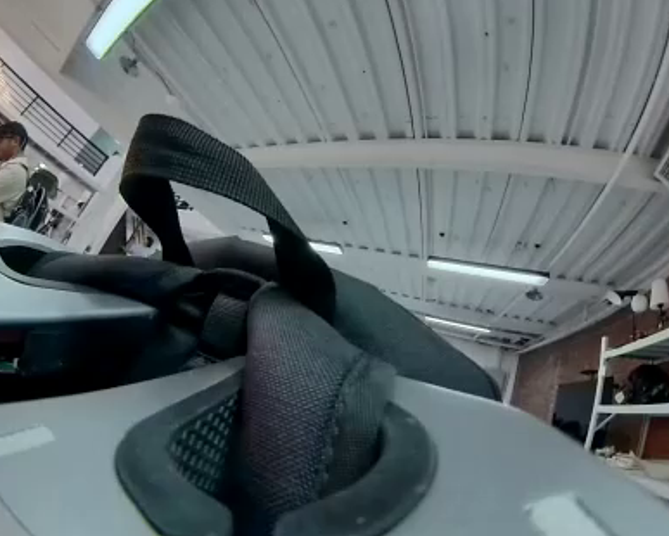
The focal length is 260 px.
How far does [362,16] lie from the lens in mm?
1066

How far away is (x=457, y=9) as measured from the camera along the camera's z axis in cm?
91.0

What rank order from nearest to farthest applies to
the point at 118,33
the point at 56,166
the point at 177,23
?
the point at 118,33
the point at 177,23
the point at 56,166

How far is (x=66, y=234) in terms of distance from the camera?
215.4 cm

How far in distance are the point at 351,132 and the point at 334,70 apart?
1.843 ft

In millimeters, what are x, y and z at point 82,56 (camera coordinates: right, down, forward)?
(-2441, -2059, 1294)

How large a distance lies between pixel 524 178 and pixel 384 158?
1.154 metres

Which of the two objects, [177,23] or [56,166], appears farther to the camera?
[56,166]

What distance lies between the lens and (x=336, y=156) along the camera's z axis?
6.747 ft

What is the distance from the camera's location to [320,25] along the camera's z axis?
1.152m

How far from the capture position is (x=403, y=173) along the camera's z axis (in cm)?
225.4

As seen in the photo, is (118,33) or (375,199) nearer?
(118,33)

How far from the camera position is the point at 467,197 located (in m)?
2.291

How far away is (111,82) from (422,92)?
10.133ft

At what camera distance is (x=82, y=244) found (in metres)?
2.346

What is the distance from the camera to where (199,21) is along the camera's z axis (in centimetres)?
116.4

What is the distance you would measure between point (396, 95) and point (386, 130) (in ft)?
1.085

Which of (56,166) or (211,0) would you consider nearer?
(211,0)

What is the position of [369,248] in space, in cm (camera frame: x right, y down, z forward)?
(52.8, -29.5, 400.1)

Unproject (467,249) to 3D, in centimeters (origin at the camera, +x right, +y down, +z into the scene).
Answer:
(163.5, -18.6, 313.5)

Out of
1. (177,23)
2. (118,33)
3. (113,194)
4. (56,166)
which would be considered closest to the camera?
(118,33)

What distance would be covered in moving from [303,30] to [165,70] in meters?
1.449

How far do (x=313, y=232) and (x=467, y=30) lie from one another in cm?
332.4
